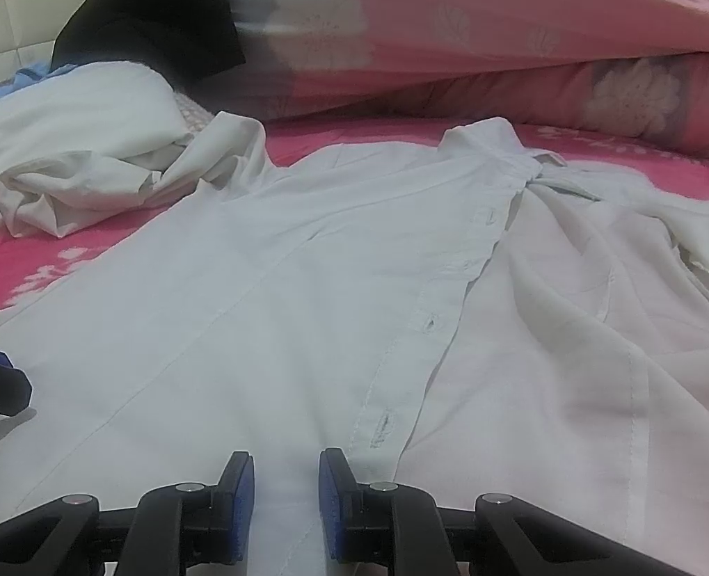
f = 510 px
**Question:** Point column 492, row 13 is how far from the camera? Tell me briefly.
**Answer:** 49.2 centimeters or so.

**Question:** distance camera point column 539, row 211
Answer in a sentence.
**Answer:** The depth is 34.8 centimeters.

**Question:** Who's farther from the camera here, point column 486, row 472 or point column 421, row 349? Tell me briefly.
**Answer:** Probably point column 421, row 349.

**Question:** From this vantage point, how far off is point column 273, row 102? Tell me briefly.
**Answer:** Around 64.2 centimeters.

